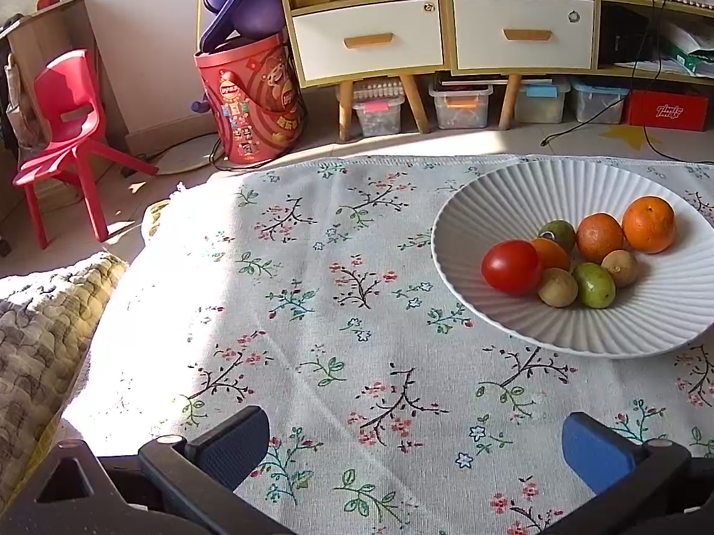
Someone faces the lens and wants the orange near (650, 218). Starting from the red tomato near (513, 266), which way should they reach, their left or right? -> left
Is it accurate to tell a viewer of this photo that the red tomato near (513, 266) sits on the right side of the orange near (650, 218)? -> no
Which side should I shove the white ribbed plate near (681, 293) from, right or left, so it slides out of the frame across the more distant side edge? -> right
